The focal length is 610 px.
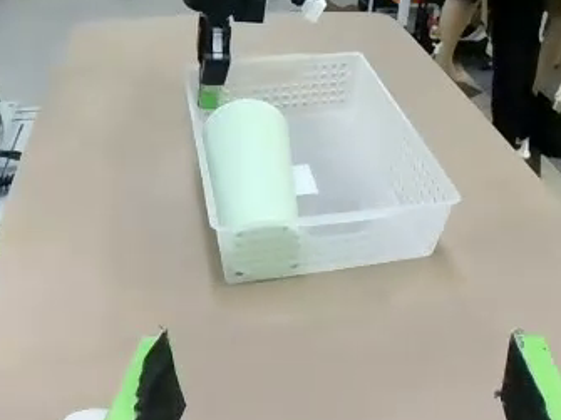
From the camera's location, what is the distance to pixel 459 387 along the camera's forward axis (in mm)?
432

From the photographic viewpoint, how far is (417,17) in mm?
3018

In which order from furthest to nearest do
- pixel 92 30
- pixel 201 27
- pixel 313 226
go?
pixel 92 30
pixel 201 27
pixel 313 226

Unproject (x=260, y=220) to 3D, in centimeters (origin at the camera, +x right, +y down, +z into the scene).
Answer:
(-1.6, 0.8, 47.5)

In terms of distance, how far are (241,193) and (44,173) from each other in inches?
10.57

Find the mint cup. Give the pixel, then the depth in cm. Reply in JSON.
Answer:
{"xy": [248, 176], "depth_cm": 51.1}

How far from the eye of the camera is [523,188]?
0.642m

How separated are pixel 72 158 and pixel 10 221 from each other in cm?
12.2

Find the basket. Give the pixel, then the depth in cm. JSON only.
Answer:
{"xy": [354, 233], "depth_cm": 50.0}

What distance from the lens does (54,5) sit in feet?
11.469

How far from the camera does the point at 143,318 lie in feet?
1.580

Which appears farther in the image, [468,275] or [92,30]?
[92,30]

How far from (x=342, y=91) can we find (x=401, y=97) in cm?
11.9

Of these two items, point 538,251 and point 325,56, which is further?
point 325,56

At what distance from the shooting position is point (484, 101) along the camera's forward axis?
266.5 cm

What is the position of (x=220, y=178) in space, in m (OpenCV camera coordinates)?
(-0.053, -0.027, 0.527)

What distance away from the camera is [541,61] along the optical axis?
89.73 inches

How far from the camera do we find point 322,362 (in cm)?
45.3

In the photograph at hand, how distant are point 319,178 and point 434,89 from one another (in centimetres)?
28.5
